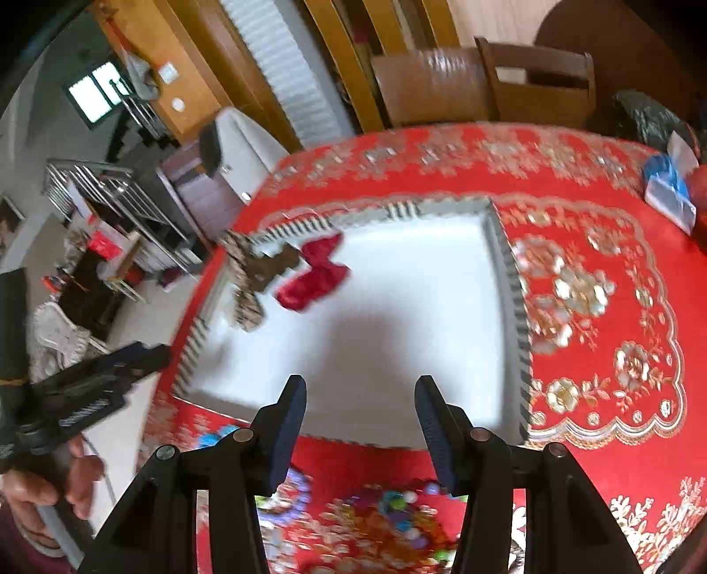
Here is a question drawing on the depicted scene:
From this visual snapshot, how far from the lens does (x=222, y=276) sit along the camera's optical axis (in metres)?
0.314

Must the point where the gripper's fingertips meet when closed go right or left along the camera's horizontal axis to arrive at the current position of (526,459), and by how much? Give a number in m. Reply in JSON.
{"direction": "right", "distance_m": 0.047}

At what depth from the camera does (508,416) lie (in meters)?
0.167

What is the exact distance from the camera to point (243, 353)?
27.8 cm

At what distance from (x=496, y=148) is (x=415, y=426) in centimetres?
41.6

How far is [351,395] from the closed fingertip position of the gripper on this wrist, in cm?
9.3

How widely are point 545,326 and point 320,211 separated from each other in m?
0.318

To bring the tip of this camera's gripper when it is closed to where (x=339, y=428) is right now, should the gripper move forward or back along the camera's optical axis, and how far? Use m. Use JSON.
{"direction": "forward", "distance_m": 0.076}

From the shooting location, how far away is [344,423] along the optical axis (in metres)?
0.207

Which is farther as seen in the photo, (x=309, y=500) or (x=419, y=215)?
(x=419, y=215)

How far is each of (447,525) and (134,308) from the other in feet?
10.086

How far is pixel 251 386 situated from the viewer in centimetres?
25.3

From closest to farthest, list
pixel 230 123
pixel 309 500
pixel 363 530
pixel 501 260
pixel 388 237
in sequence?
pixel 363 530, pixel 309 500, pixel 501 260, pixel 388 237, pixel 230 123

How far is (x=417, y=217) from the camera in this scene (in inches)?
10.61

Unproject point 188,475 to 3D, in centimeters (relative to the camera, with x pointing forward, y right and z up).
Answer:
(5.8, -4.9, -4.8)

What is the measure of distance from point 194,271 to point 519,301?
2.277 m

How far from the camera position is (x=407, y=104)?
0.695m

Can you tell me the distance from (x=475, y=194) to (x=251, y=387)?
33.9 cm

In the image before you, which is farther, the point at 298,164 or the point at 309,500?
the point at 298,164

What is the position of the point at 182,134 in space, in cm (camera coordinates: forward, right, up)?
(82.6, -77.1, 79.0)

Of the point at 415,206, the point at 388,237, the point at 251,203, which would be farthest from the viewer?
the point at 251,203

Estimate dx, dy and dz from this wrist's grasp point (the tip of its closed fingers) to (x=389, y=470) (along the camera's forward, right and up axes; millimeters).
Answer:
(49, 23, -80)

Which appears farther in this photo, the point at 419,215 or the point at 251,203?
the point at 251,203

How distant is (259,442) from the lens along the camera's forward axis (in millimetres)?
74

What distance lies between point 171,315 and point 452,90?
2.206 m

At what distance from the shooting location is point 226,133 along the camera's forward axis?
626 millimetres

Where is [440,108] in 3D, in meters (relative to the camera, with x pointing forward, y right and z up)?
(0.670, 0.273, 0.664)
